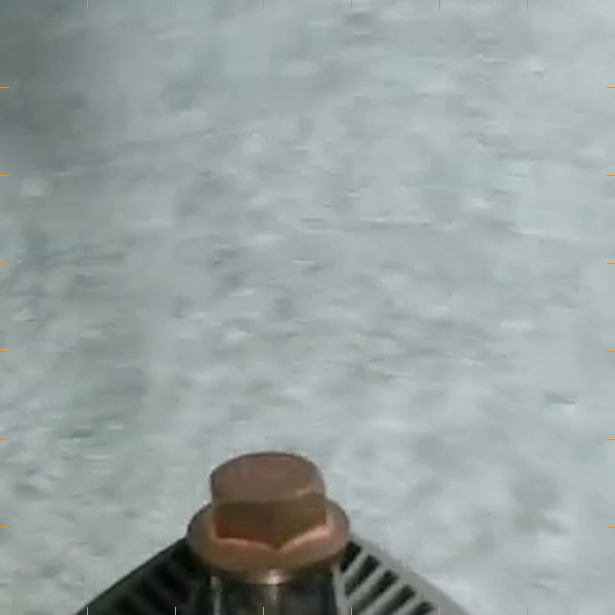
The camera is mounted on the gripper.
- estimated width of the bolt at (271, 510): 0.8 inches
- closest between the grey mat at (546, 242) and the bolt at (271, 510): The bolt
